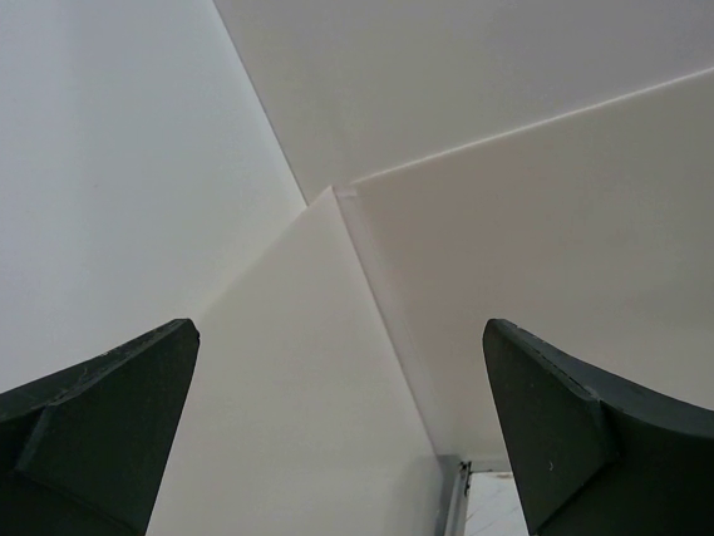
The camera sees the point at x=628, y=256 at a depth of 63 centimetres.
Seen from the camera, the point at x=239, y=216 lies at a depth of 59 centimetres.
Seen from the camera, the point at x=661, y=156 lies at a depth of 56 centimetres.
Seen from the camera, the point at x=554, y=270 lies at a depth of 67 centimetres.
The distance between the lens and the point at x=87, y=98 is 42 centimetres.
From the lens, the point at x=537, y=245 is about 66 centimetres away.
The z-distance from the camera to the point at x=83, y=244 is 39 centimetres.
